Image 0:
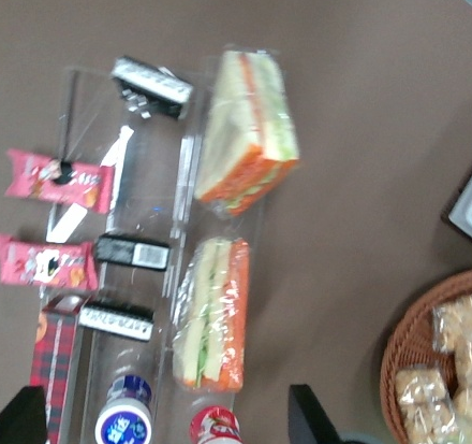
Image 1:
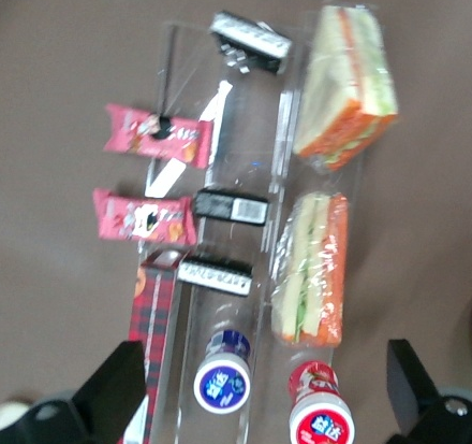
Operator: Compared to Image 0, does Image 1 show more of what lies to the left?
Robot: yes
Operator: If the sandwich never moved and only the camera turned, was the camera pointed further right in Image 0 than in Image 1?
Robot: yes
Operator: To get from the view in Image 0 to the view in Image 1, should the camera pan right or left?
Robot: left
